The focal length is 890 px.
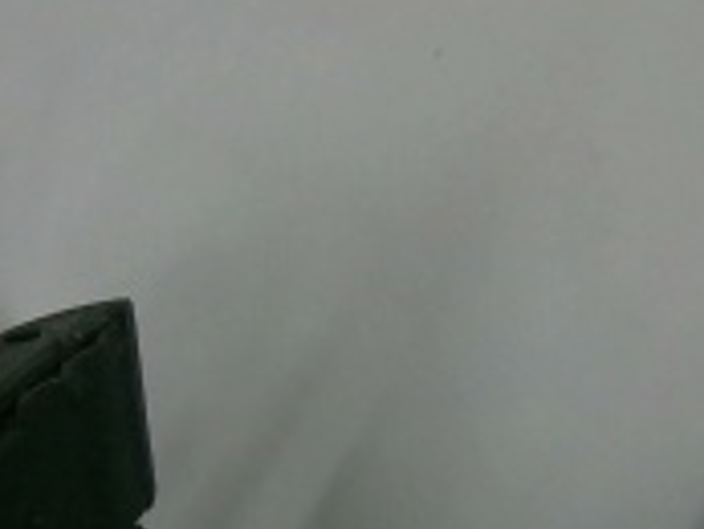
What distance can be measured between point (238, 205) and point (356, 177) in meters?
0.020

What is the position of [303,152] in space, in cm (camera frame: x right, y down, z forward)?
(-0.7, -1.9, 15.4)

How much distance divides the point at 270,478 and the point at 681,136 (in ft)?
0.298

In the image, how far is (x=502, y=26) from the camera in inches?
6.45

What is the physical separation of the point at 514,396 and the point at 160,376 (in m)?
0.053

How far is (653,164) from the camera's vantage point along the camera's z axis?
14.9 centimetres

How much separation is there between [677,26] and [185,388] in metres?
0.110

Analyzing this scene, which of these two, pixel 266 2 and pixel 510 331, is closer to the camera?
pixel 510 331

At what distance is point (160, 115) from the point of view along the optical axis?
6.25 inches

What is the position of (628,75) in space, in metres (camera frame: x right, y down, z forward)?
(0.051, -0.035, 0.158)

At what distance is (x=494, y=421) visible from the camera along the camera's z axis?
13.1 cm

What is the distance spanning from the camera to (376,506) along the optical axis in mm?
127

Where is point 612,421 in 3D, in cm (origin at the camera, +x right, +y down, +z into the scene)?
(4.0, 2.4, 13.0)

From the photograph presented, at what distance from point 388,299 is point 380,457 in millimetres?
25

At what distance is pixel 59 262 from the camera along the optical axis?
14.7cm

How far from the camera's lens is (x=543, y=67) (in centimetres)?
15.9

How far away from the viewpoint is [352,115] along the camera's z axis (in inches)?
6.17

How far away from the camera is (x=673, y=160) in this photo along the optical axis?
149 mm

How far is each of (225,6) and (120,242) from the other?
0.165ft

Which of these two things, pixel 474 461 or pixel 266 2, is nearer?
pixel 474 461
